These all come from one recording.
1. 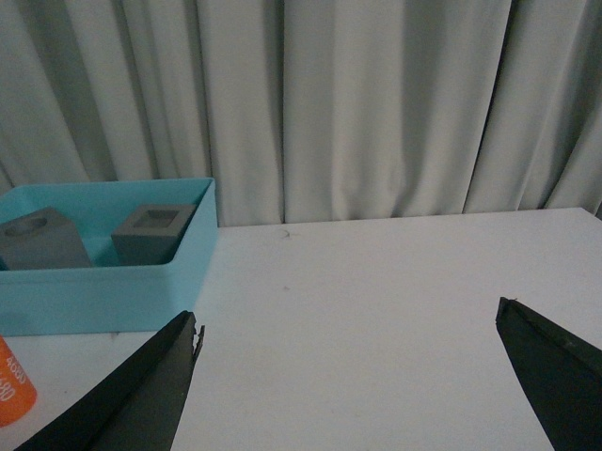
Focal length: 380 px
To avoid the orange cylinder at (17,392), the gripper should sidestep right.
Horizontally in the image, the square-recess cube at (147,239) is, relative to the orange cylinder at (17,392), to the right.
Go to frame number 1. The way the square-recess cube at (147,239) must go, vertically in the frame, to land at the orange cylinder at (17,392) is down.
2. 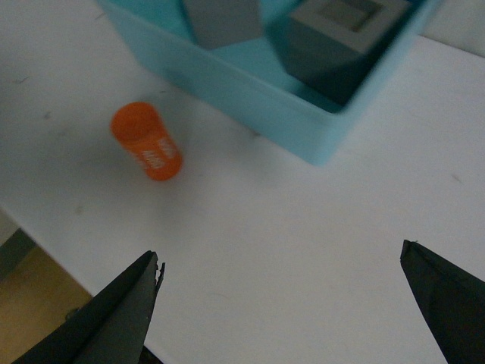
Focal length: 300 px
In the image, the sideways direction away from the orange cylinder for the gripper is right.
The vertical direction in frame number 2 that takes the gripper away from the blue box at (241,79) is down.
